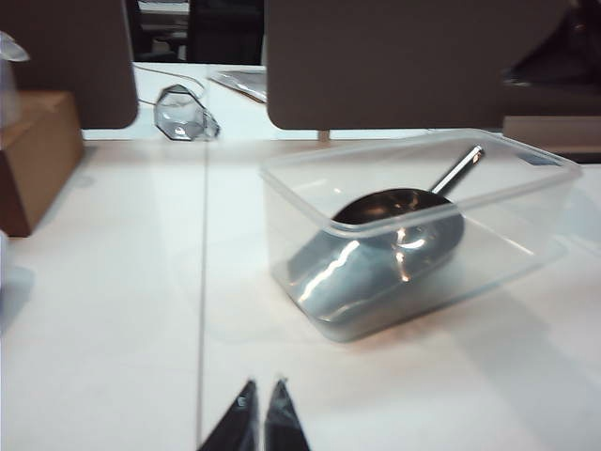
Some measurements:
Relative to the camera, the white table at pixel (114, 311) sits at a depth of 34.8 centimetres.
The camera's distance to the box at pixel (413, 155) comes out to 45.3 centimetres.
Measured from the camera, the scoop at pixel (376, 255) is 30.1 centimetres away.
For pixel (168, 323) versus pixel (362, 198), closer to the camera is pixel (168, 323).
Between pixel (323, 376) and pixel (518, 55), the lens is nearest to pixel (323, 376).
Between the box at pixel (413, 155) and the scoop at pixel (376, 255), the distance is 19.1 centimetres.
